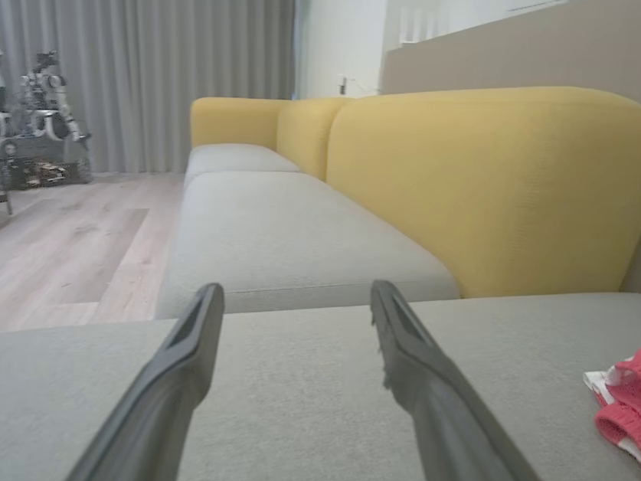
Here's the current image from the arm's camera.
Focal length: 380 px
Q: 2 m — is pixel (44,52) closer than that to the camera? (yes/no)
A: No.
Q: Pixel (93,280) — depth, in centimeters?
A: 130.0
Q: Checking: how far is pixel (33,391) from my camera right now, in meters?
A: 0.304
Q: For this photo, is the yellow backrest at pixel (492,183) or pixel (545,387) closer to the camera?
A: pixel (545,387)
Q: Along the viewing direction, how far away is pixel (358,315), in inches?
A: 18.4
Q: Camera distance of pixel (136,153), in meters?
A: 3.408
